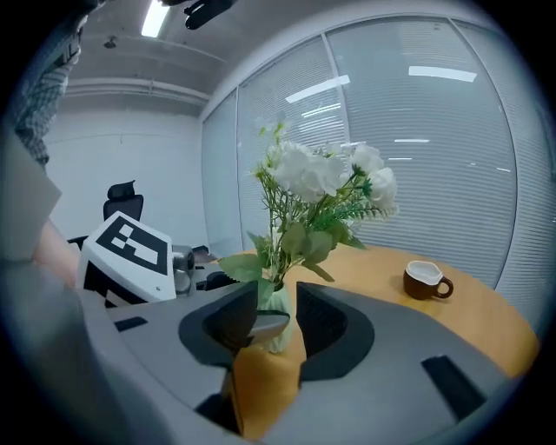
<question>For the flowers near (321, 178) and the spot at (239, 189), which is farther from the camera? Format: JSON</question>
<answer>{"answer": "spot at (239, 189)"}</answer>
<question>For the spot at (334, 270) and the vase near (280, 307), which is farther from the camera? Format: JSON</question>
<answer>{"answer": "spot at (334, 270)"}</answer>
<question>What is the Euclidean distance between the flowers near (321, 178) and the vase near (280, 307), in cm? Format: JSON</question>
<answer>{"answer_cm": 14.2}</answer>
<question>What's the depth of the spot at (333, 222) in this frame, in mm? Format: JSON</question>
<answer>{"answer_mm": 124}</answer>
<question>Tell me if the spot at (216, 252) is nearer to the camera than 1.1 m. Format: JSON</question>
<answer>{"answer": false}</answer>
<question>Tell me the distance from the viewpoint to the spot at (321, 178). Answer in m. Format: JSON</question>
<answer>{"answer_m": 0.109}</answer>
